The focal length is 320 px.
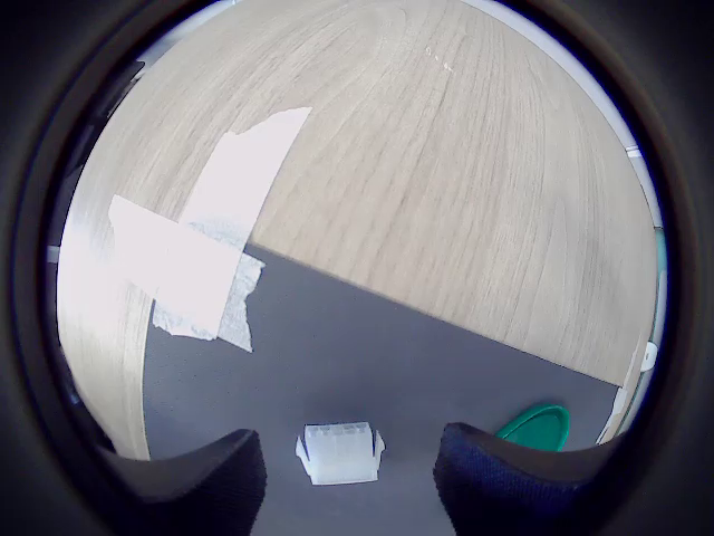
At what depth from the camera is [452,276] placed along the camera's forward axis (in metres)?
0.110

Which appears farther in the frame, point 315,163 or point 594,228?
point 594,228

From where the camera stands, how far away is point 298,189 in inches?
4.04

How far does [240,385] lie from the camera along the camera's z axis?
0.097 metres

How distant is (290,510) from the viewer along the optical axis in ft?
0.317

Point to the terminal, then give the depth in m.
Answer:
(340, 452), 0.090 m

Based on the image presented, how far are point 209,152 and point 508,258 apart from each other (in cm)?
12.6

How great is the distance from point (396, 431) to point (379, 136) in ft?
0.365

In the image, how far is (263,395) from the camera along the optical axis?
0.098 metres

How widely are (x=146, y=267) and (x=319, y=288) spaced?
0.233ft

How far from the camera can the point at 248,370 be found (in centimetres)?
9.8

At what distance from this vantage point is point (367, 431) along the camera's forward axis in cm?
9.3

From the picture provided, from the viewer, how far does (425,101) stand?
0.112 meters

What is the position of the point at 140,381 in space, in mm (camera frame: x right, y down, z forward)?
(-96, 46, 89)

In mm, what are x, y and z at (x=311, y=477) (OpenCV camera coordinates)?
(-17, 72, 87)

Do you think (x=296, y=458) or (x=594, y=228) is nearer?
(x=296, y=458)

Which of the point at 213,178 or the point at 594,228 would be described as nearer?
the point at 213,178

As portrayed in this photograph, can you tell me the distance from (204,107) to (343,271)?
0.096 meters
